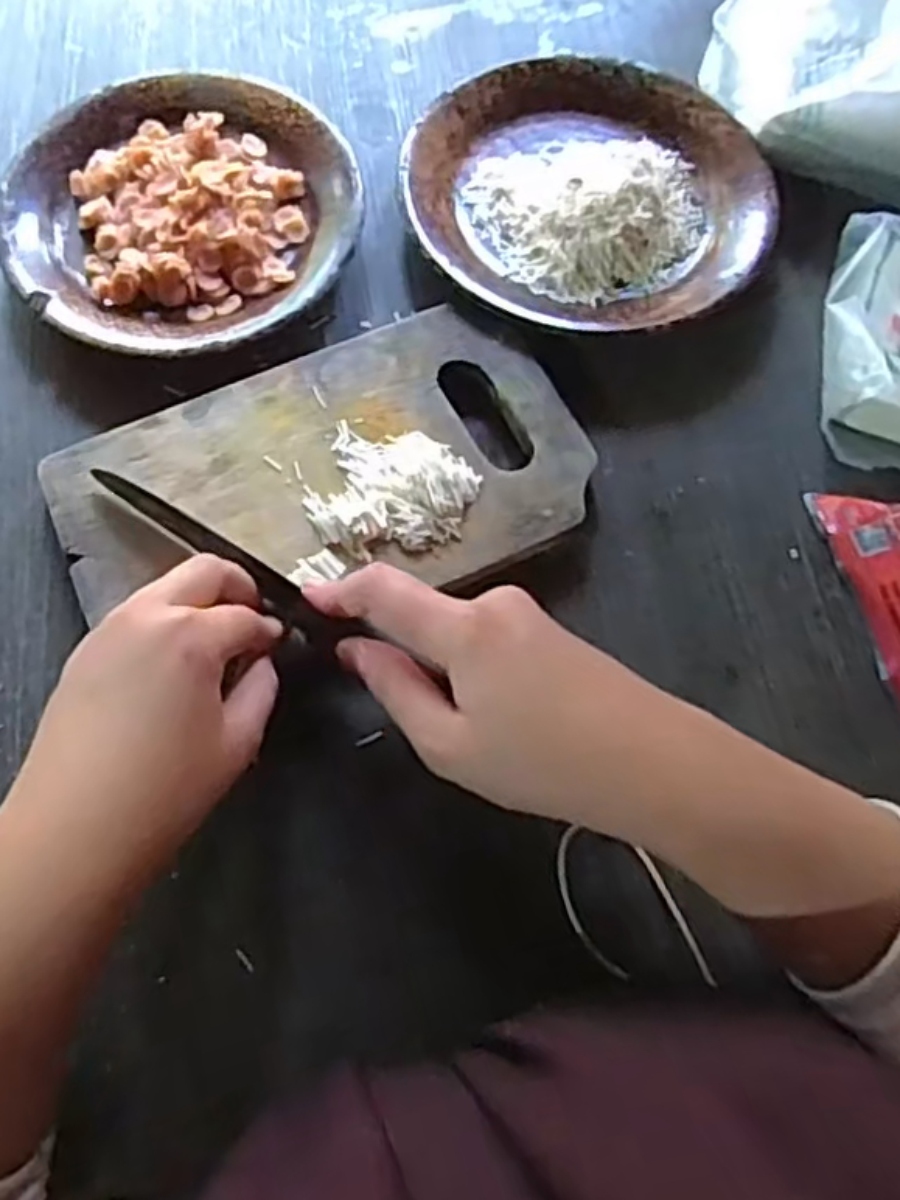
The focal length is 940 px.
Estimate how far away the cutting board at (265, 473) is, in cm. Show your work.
Edge pixels: (75, 596), (568, 409)
True size ≈ 24.3 cm
Size in pixels = √((568 − 75)² + (596 − 409)²) = 527 px
Distance from the camera = focal length × true size / size in pixels = 940 × 24.3 / 527 = 43.3 cm
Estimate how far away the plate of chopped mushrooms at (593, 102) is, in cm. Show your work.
Edge pixels: (400, 192), (778, 192)
True size ≈ 20.0 cm
Size in pixels = 778 − 400 = 378 px
Distance from the camera = focal length × true size / size in pixels = 940 × 20.0 / 378 = 49.7 cm
